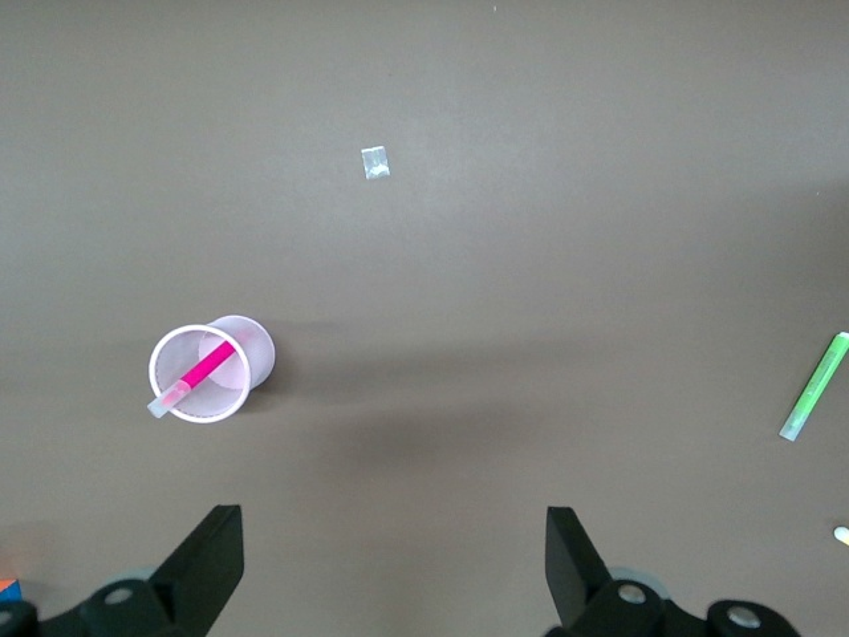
Is the pink marker at pixel (166, 401) within a radius of 6.7 in around the gripper fingertips? no
